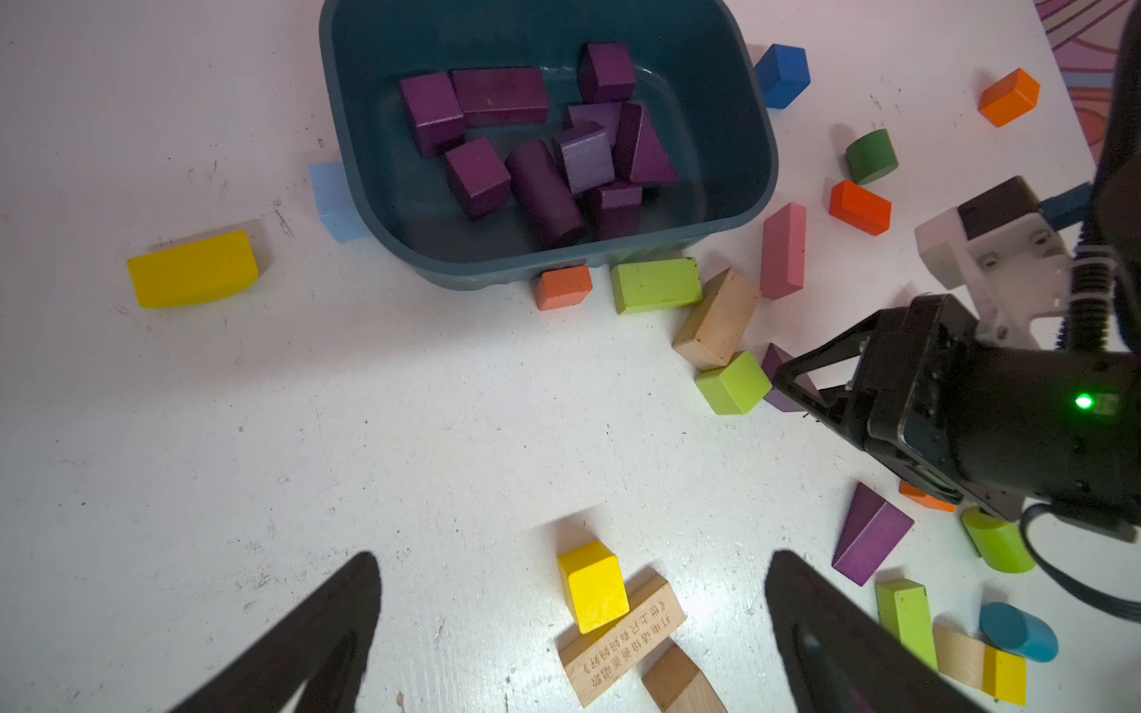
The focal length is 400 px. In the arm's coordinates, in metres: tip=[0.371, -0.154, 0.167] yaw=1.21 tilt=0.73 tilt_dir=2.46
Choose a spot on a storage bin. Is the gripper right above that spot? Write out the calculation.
Storage bin: pixel (371, 92)
Spot straight below the gripper: (505, 497)
Offset right in the image ≈ -0.088 m
Offset up in the image ≈ 0.221 m
Image right, in the arm's axes = (cos(yaw), sin(yaw)) = (cos(1.21), sin(1.21)) = (0.353, 0.936)
Image up, in the arm's axes = (-sin(yaw), cos(yaw)) = (-0.936, 0.353)
Move = offset right * image right + offset up * image up = -0.088 * (0.353, 0.936) + 0.221 * (-0.936, 0.353) = (-0.238, -0.004) m
New position = tip + move = (0.371, -0.154) + (-0.238, -0.004) = (0.133, -0.158) m
Length of the move = sqrt((-0.238)^2 + (-0.004)^2) = 0.238 m
Lined up (within 0.02 m)? 0.238 >= 0.02, so no
